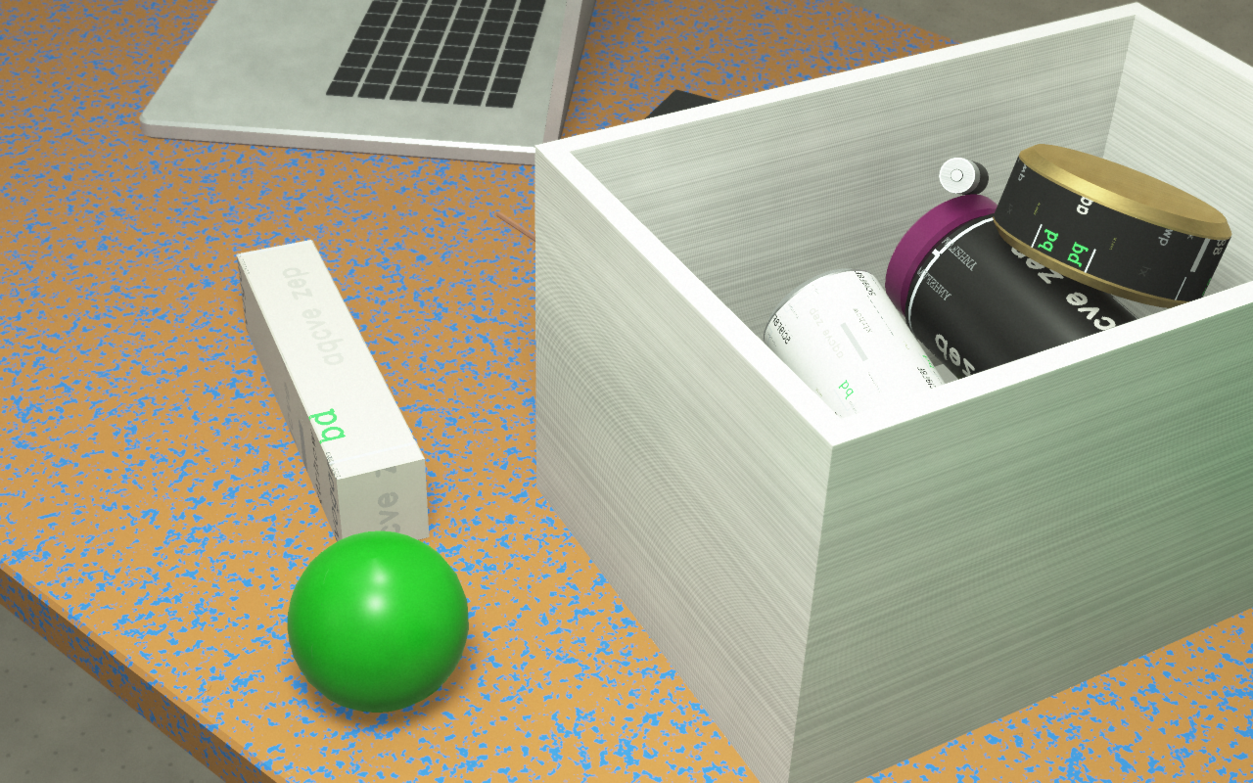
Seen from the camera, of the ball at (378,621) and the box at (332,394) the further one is the box.
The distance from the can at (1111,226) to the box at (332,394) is 32.4 cm.
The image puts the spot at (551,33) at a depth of 107.5 cm.
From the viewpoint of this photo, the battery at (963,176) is 67.2 cm away.
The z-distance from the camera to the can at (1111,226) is 61.4 cm.
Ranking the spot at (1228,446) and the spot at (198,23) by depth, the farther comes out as the spot at (198,23).
